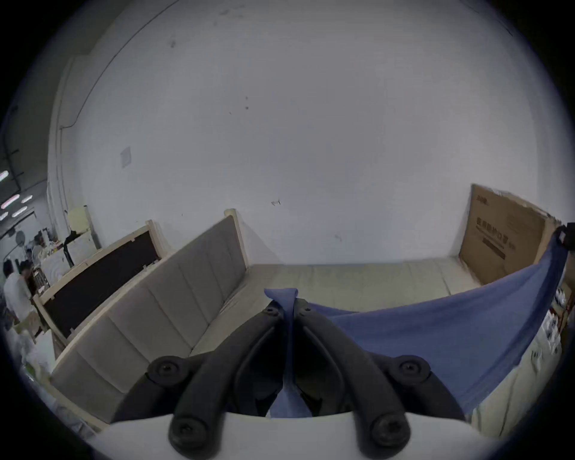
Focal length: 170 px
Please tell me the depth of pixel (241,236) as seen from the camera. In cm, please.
About 107.2 cm

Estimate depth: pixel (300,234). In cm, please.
About 99.0 cm

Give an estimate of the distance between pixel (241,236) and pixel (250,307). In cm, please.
About 47.9 cm

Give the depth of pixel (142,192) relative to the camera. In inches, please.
About 43.2 in

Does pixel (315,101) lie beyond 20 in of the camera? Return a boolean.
True

